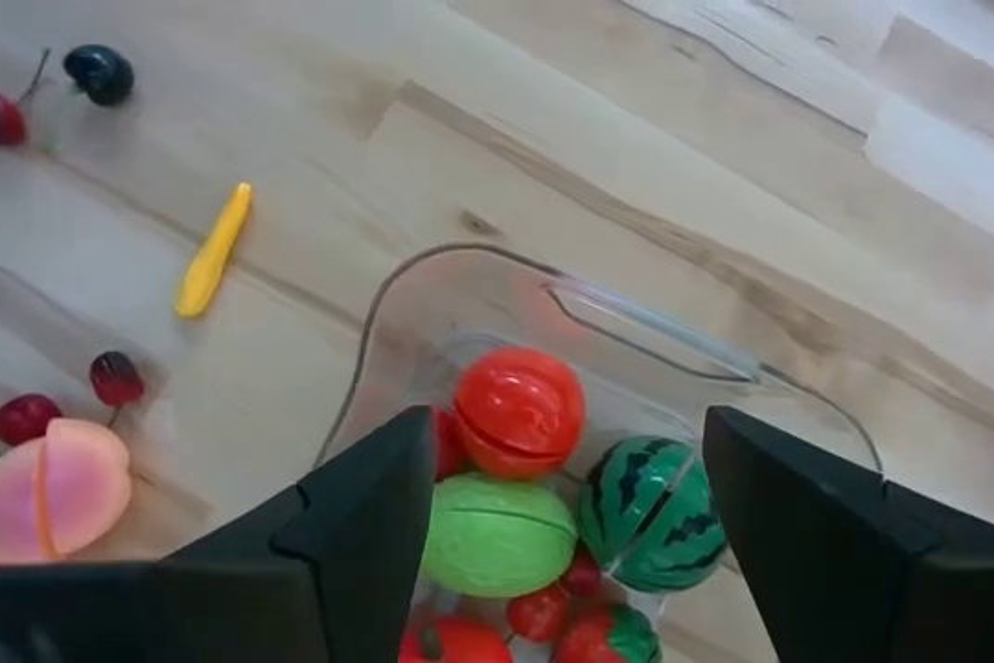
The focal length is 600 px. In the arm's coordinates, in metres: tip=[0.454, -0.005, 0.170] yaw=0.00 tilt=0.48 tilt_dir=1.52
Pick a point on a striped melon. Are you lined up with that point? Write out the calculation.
Striped melon: at (652, 533)
Where the gripper would land: (548, 414)
Gap right in the picture ≈ 0.038 m
Gap up in the picture ≈ -0.043 m
Picture right, in the arm's axes = (cos(yaw), sin(yaw)) = (cos(0.00), sin(0.00)) = (1.000, 0.000)
Picture up, in the arm's axes = (-sin(yaw), cos(yaw)) = (0.000, 1.000)
Move = gap right · picture right + gap up · picture up = 0.038 · (1.000, 0.000) + (-0.043) · (0.000, 1.000) = (0.038, -0.043) m
Goal = tip + move = (0.454, -0.005) + (0.038, -0.043) = (0.492, -0.048) m
Distance to move = √(0.038² + (-0.043)²) = 0.057 m
Lined up (within 0.02 m)? 0.057 ≥ 0.02, so no
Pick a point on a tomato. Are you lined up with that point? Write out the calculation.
Tomato: at (518, 395)
Where the gripper would land: (548, 414)
Gap right in the picture ≈ -0.012 m
Gap up in the picture ≈ 0.008 m
Picture right, in the arm's axes = (cos(yaw), sin(yaw)) = (cos(0.00), sin(0.00)) = (1.000, 0.000)
Picture up, in the arm's axes = (-sin(yaw), cos(yaw)) = (0.000, 1.000)
Move = gap right · picture right + gap up · picture up = -0.012 · (1.000, 0.000) + 0.008 · (0.000, 1.000) = (-0.012, 0.008) m
Goal = tip + move = (0.454, -0.005) + (-0.012, 0.008) = (0.442, 0.003) m
Distance to move = √((-0.012)² + 0.008²) = 0.014 m
Lined up (within 0.02 m)? 0.014 < 0.02, so yes
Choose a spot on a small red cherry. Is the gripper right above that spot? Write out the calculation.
Small red cherry: at (116, 380)
Where the gripper would land: (548, 414)
Gap right in the picture ≈ -0.184 m
Gap up in the picture ≈ 0.013 m
Picture right, in the arm's axes = (cos(yaw), sin(yaw)) = (cos(0.00), sin(0.00)) = (1.000, 0.000)
Picture up, in the arm's axes = (-sin(yaw), cos(yaw)) = (0.000, 1.000)
Move = gap right · picture right + gap up · picture up = -0.184 · (1.000, 0.000) + 0.013 · (0.000, 1.000) = (-0.184, 0.013) m
Goal = tip + move = (0.454, -0.005) + (-0.184, 0.013) = (0.270, 0.008) m
Distance to move = √((-0.184)² + 0.013²) = 0.184 m
Lined up (within 0.02 m)? 0.184 ≥ 0.02, so no
